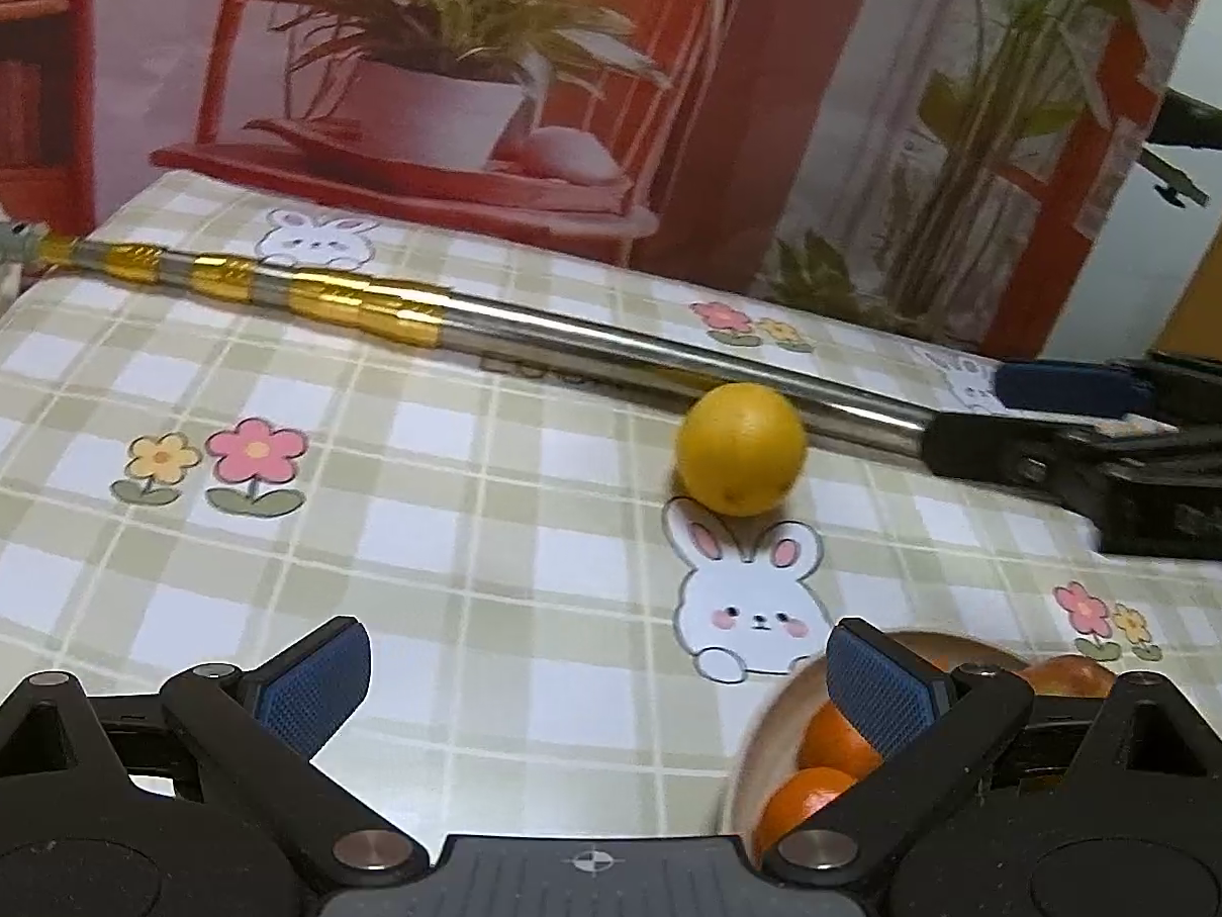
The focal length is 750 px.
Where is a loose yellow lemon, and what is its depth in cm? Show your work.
Location: (739, 448)
Opposite edges: (705, 509), (774, 390)
Apparent span = √((774 − 705)² + (509 − 390)²) = 138 px
Physical span ≈ 5.6 cm
Distance from the camera = focal length × physical span ÷ apparent span = 750 × 5.6 ÷ 138 = 30.4 cm
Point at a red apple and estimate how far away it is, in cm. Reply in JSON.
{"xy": [1067, 675], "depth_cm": 20.9}
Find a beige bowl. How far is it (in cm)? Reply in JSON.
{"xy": [745, 760], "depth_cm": 19.7}
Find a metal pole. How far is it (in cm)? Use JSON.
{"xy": [559, 336], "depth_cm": 34.8}
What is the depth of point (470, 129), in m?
0.574
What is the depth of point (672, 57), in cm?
55.1
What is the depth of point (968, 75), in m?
0.565
